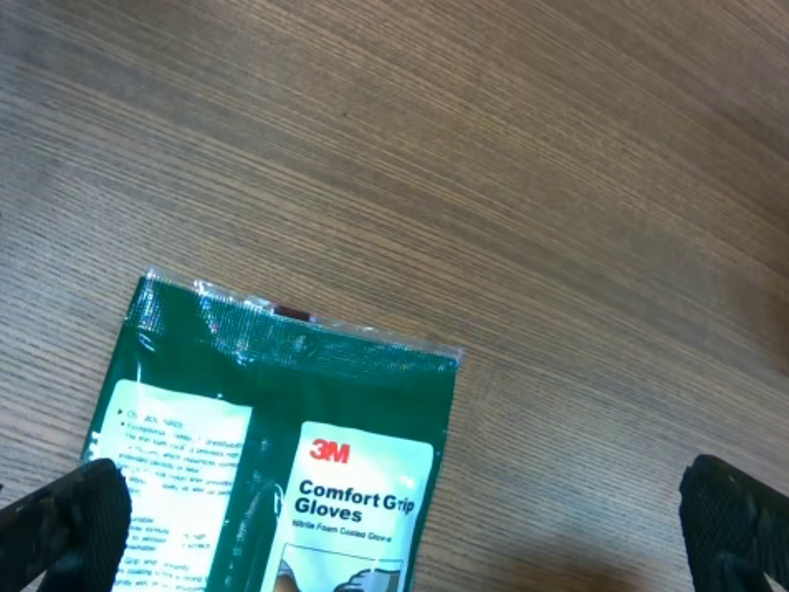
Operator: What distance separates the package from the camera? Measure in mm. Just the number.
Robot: 211
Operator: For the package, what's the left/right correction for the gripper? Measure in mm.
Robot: left: 54
